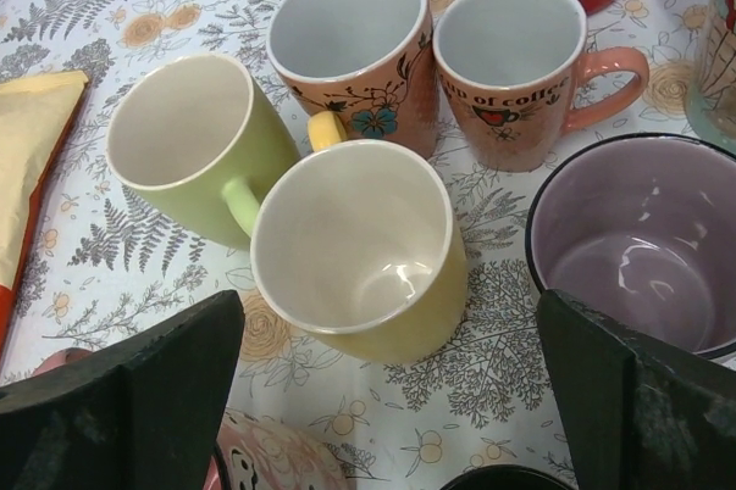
Query: In the left-right direction, how far is the light green mug seen at (202,149) from the fingers?
Result: left: 4.2 inches
Query: Ignoring left-right and up-down, how far ahead of the fingers along the gripper's axis is the light green mug seen at (202,149)?
Result: 5.9 inches
